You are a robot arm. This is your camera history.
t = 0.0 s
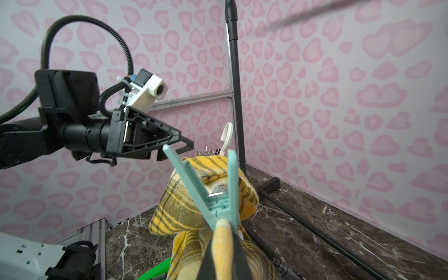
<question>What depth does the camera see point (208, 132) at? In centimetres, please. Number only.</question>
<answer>86.8</answer>
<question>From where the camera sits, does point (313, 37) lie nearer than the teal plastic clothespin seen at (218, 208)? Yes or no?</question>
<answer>no</answer>
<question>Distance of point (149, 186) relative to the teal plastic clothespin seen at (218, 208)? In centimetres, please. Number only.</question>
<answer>74.4</answer>
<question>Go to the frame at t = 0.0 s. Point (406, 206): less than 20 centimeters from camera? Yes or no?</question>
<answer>no</answer>
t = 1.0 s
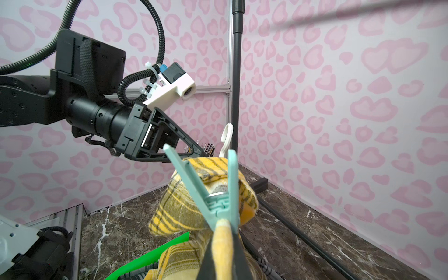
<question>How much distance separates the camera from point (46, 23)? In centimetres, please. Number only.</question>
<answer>44.4</answer>
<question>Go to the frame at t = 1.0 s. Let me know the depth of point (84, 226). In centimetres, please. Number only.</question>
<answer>52.4</answer>
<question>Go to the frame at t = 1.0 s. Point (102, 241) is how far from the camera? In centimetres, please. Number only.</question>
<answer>47.8</answer>
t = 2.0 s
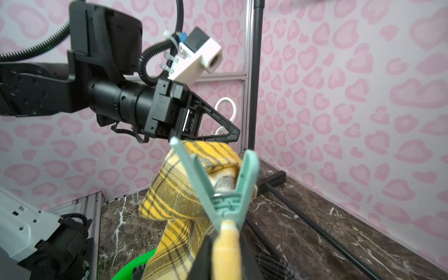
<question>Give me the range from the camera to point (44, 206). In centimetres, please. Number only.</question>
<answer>54.7</answer>
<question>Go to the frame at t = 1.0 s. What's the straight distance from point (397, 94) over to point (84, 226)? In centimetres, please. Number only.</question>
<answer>100.8</answer>
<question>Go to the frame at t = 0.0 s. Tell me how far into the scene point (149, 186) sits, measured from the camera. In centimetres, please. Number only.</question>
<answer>73.8</answer>
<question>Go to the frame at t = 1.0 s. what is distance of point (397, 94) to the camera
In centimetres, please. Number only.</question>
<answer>41.2</answer>
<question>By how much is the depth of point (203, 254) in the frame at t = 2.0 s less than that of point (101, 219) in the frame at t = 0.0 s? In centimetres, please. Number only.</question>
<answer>57.1</answer>
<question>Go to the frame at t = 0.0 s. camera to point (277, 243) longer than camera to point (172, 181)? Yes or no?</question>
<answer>yes</answer>
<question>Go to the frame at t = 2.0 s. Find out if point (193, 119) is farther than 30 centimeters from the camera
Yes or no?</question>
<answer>no</answer>
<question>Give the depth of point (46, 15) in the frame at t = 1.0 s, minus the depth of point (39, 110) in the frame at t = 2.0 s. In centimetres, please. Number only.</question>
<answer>24.8</answer>
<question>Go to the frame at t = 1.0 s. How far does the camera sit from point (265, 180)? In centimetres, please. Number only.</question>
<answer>69.7</answer>
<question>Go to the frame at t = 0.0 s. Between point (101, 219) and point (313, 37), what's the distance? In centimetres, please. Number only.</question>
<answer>103.0</answer>
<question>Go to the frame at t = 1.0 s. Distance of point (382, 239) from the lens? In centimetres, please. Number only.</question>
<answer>48.6</answer>
